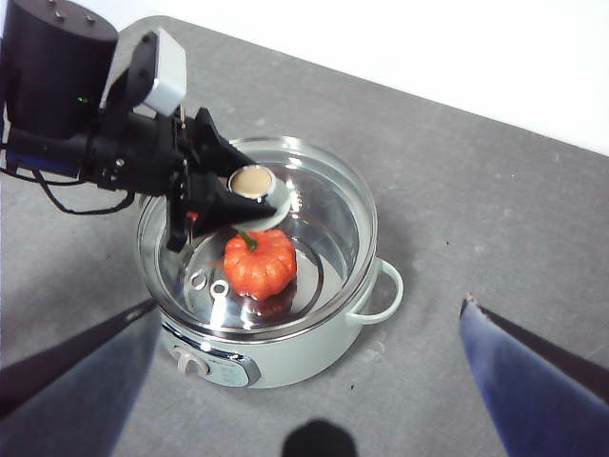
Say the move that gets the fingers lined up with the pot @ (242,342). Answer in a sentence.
In its own frame, the gripper should go toward the pot by 5.9 cm to the left and 15.0 cm down.
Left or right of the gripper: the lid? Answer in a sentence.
The lid lies to the gripper's right.
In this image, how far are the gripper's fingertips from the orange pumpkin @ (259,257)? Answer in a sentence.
The gap between the jaw tips and the orange pumpkin @ (259,257) is about 32.2 cm.
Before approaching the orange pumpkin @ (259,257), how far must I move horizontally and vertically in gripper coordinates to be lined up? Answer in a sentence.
To center the orange pumpkin @ (259,257) on the tool axis, the gripper moves 5.5 cm to the left and 12.1 cm down.
